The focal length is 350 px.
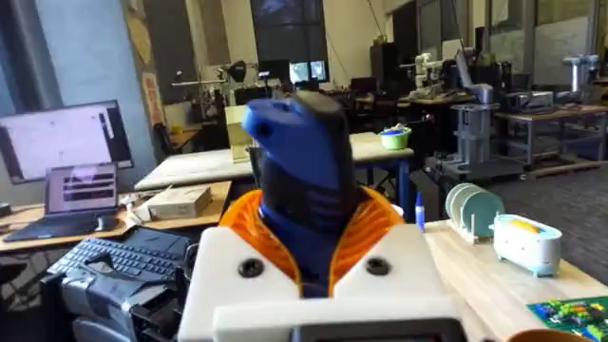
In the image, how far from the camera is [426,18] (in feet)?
19.195

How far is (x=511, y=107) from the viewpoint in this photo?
4.027 meters

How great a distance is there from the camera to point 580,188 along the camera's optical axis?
3440 mm

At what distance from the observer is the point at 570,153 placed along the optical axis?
4236 millimetres

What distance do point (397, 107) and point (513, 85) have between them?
61.47 inches

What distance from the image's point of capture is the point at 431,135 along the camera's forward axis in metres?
4.212

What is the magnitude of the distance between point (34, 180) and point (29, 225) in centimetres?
36.6

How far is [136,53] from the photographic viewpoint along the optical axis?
9.575ft

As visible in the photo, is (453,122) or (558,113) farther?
(453,122)

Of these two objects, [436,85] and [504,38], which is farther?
[504,38]

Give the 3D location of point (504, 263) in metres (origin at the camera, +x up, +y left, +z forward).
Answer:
(-0.219, -0.441, 0.778)

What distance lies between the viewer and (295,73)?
6.119 meters

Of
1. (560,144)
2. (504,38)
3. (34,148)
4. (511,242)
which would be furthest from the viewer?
(504,38)

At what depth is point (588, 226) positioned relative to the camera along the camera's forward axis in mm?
2686

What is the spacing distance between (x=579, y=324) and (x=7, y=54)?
3.607 m

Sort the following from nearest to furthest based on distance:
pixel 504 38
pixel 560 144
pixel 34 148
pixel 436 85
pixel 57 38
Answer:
pixel 34 148
pixel 57 38
pixel 560 144
pixel 436 85
pixel 504 38

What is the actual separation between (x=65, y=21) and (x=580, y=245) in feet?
13.729

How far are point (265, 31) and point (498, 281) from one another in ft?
19.365

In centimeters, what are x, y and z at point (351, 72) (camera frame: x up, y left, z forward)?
(169.4, -77.5, 628.9)

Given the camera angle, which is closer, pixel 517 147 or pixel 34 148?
pixel 34 148

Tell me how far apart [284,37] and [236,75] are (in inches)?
51.74

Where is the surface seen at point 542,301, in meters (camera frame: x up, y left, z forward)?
(-0.253, -0.437, 0.646)

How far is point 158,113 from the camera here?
326.7 cm
